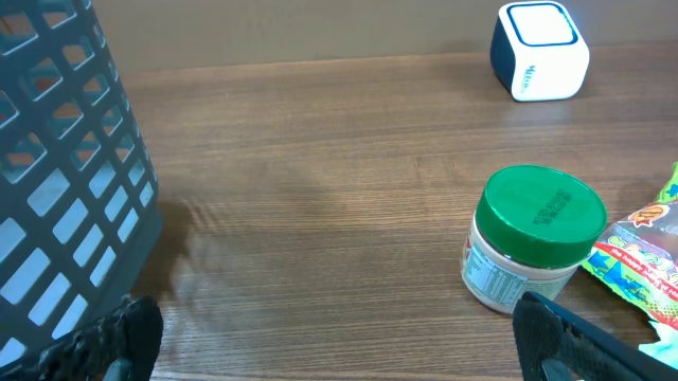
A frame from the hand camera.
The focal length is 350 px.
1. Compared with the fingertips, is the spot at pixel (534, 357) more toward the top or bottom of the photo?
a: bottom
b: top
a: bottom
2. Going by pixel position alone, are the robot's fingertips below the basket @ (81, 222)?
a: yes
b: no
a: yes
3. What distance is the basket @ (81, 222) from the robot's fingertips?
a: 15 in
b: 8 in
b: 8 in
